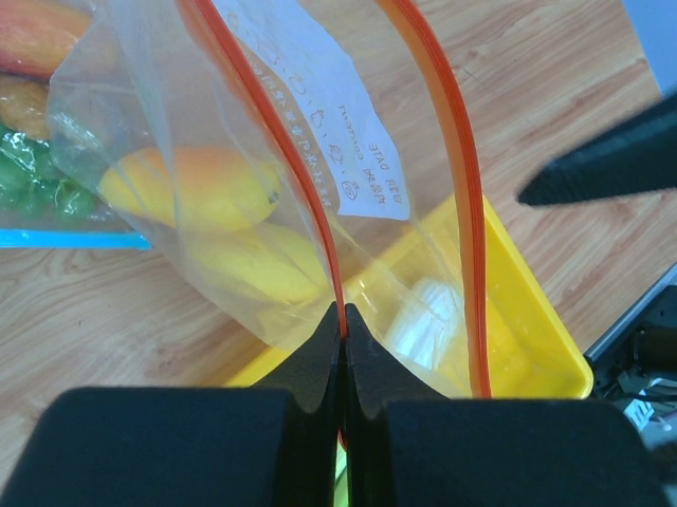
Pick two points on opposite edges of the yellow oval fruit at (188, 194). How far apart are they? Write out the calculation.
True size: about 5.9 cm
Endpoints: (185, 230), (193, 146)
Size in pixels = sqrt((193 - 185)^2 + (230 - 146)^2) = 84 px
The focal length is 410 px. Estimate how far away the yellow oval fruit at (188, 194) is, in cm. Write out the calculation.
Distance from the camera = focal length * true size / size in pixels = 410 * 5.9 / 84 = 28.8 cm
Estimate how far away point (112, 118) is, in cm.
27.8
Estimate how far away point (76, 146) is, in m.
0.273
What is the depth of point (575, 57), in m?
0.502
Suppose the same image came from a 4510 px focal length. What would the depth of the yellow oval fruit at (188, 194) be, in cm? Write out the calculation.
Distance from the camera = focal length * true size / size in pixels = 4510 * 5.9 / 84 = 316.8 cm
